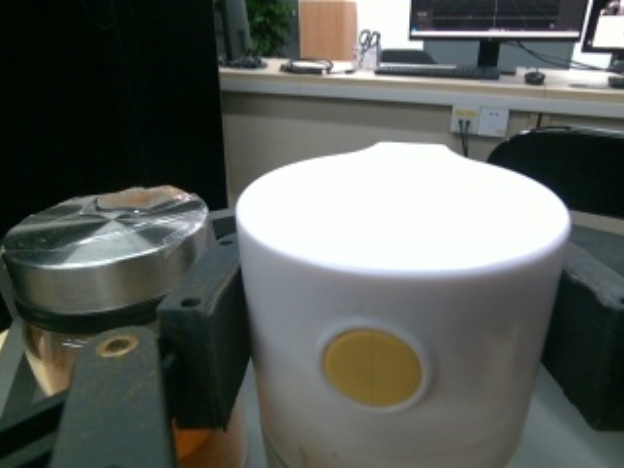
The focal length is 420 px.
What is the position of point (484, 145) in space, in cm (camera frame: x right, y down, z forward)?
(55.5, -28.5, 131.8)

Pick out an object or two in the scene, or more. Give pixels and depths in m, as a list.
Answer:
- white container [396,254]: 0.060 m
- jar [104,242]: 0.141 m

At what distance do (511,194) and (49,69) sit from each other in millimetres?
1578

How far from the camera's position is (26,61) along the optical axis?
1.277 metres

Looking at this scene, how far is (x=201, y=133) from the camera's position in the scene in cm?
140.4

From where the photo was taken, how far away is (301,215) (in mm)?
73

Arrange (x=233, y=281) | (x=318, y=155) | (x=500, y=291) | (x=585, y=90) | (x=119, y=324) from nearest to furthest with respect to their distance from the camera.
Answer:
(x=500, y=291)
(x=233, y=281)
(x=119, y=324)
(x=585, y=90)
(x=318, y=155)

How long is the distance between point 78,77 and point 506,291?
5.380 feet

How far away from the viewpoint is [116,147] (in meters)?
1.569

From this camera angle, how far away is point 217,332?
0.075 metres

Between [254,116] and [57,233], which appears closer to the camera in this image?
[57,233]

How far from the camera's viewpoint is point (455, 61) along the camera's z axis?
168.1cm

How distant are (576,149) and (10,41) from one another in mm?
1439

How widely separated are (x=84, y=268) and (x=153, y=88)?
141.3 cm

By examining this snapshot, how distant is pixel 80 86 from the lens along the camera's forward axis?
1426 millimetres

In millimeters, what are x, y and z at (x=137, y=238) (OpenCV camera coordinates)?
(-56, 2, 143)

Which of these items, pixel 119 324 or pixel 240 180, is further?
pixel 240 180

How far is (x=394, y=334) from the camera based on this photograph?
6.0cm
